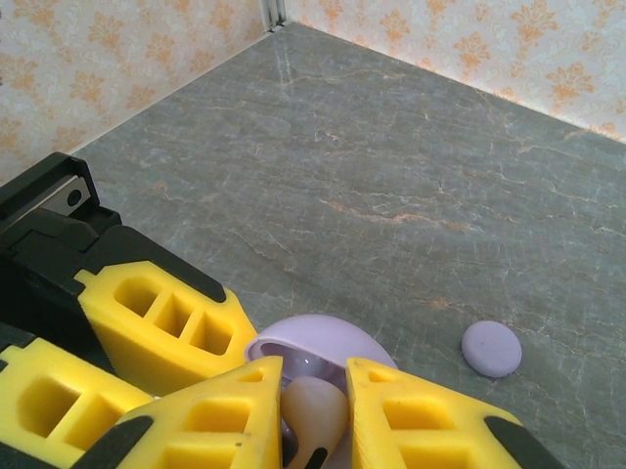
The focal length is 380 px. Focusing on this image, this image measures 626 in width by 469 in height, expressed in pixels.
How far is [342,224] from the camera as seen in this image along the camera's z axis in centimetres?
44.9

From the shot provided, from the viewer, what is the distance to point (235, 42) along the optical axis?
2.568ft

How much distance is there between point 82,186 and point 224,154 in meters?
0.42

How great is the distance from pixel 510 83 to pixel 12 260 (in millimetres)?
637

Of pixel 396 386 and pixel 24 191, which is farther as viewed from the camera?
pixel 24 191

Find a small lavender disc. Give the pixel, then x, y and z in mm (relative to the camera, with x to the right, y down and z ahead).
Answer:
(492, 347), at (153, 101, 331)

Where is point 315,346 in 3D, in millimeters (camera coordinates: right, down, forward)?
(0, 28, 93)

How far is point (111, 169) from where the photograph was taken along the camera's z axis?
1.781ft

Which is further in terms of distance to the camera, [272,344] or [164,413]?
[272,344]

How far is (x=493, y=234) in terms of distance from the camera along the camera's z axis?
422 millimetres

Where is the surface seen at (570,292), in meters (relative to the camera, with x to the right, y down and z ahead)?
(0.251, 0.061, 0.375)

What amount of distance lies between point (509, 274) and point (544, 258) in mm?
45

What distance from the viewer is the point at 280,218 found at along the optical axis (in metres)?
0.46

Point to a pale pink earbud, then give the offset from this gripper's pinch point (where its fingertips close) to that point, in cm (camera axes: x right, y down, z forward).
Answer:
(315, 416), offset (-0.1, 0.6, -0.9)

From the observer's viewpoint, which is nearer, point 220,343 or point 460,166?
point 220,343

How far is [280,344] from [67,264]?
2.36 inches

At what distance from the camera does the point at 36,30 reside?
53.3cm

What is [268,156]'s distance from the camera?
0.53 meters

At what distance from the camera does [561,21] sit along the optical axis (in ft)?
1.56
